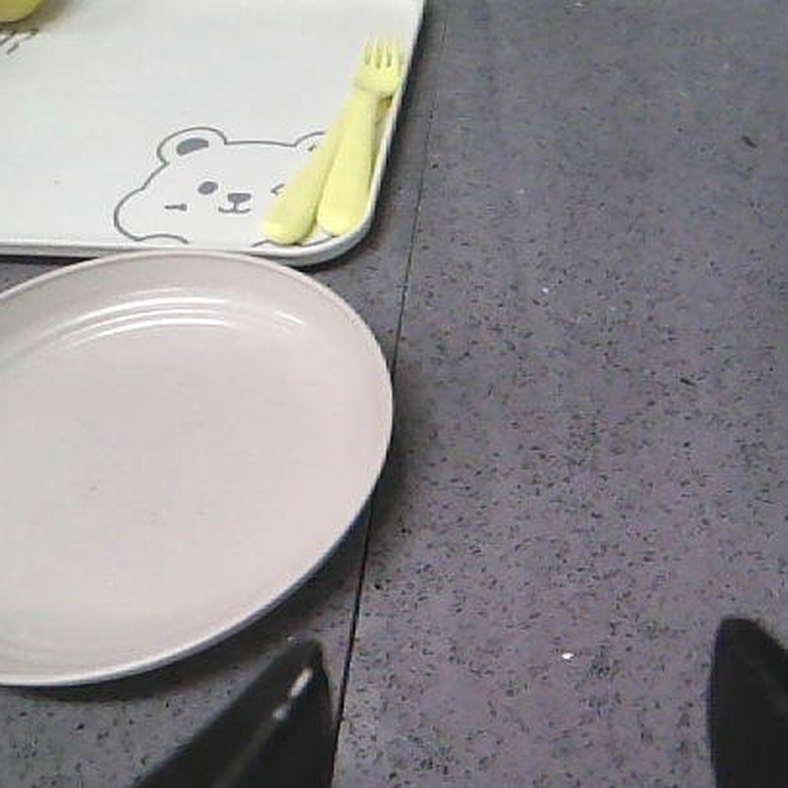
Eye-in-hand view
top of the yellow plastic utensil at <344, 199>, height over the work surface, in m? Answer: 0.016 m.
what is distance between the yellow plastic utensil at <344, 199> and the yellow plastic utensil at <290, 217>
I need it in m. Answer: 0.027 m.
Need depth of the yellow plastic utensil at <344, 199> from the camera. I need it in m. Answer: 0.455 m.
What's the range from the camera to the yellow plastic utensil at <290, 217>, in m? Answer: 0.449 m.
